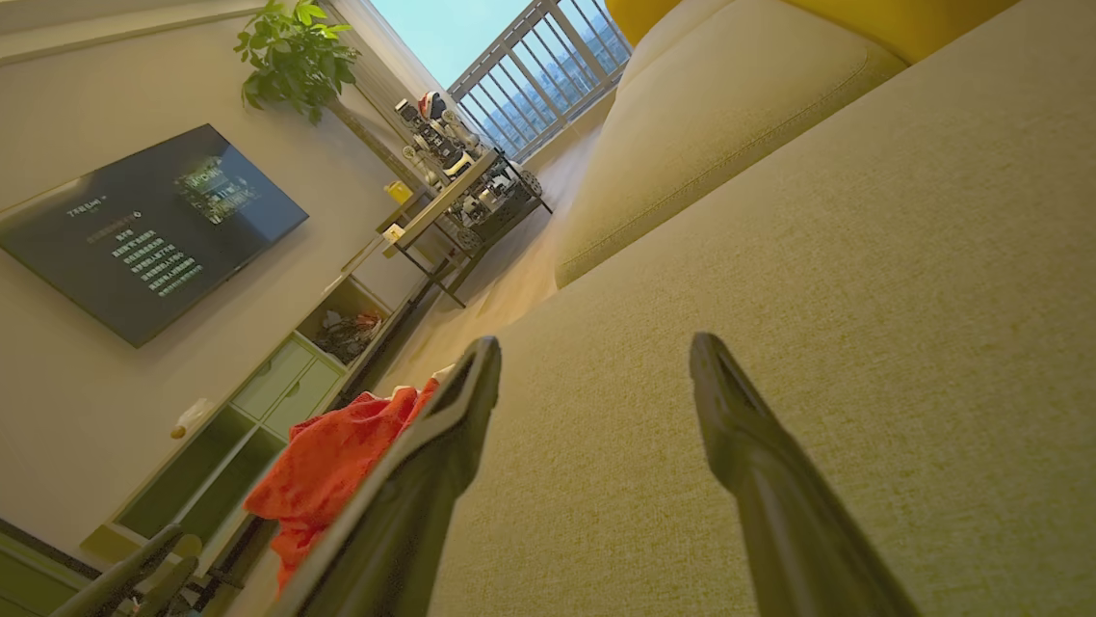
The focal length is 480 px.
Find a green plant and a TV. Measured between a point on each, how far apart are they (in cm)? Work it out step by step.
Green plant: pixel (294, 59), depth ≈ 305.8 cm
TV: pixel (144, 232), depth ≈ 218.0 cm
Gap across the image ≈ 128.8 cm
Depth gap = 305.8 − 218.0 = 87.8 cm
Straight-line distance = √(gap across the image² + depth gap²) = √(128.8² + 87.8²) = 155.9 cm
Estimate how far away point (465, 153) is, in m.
3.004
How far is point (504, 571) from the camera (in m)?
0.278
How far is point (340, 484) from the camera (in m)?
0.418
